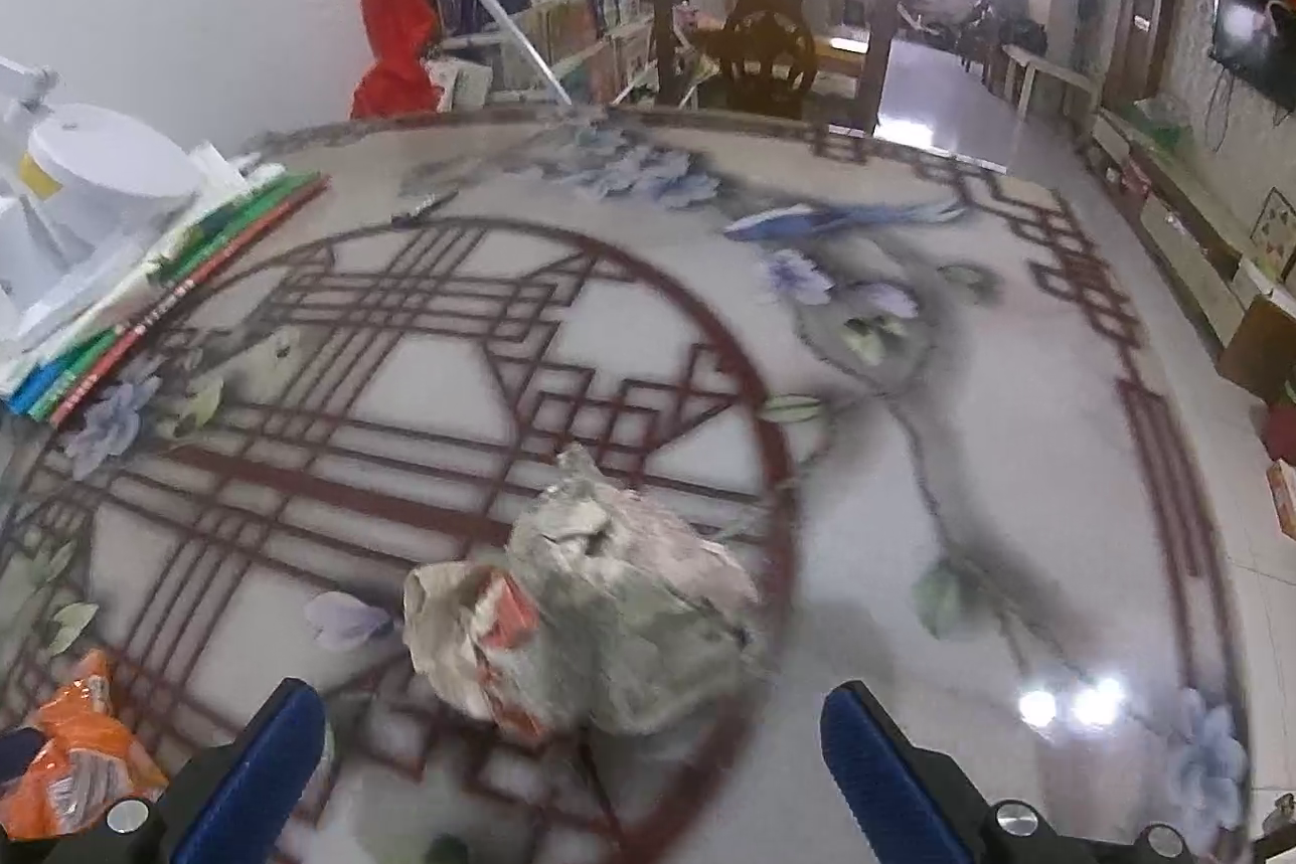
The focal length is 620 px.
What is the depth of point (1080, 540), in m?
0.188
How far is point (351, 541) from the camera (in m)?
0.226
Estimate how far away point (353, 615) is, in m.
0.207
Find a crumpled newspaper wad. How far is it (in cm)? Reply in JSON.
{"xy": [593, 605], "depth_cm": 13.6}
